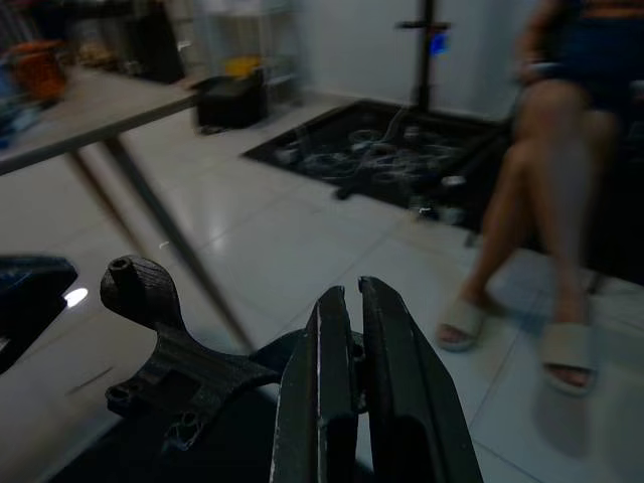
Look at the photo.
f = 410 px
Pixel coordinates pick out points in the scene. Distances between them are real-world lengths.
Question: How much is the distance from the point at <195, 378> to the point at <499, 337>? Answer in a sentence.
Answer: In the real scene, the point at <195, 378> and the point at <499, 337> are separated by 103.2 centimetres, point to point.

Question: Range to the point at <195, 378>? Answer in a sentence.
Answer: From where the picture was taken, the point at <195, 378> is about 14.9 centimetres away.

Question: Give me the depth of the point at <567, 416>. Answer in a sentence.
Answer: Along the camera's viewing axis, the point at <567, 416> is 86.6 centimetres out.

Question: Is the camera closer to the point at <499, 337> than to the point at <422, 373>? (Y/N)
Answer: N.

Question: So which is further, the point at <474, 342> or the point at <83, 97>? Answer in a sentence.
Answer: When the point at <474, 342> and the point at <83, 97> are compared by camera distance, the farther is the point at <474, 342>.

Question: Need depth of the point at <538, 334> from the camera. Answer in a sentence.
Answer: Measured from the camera, the point at <538, 334> is 102.6 centimetres away.

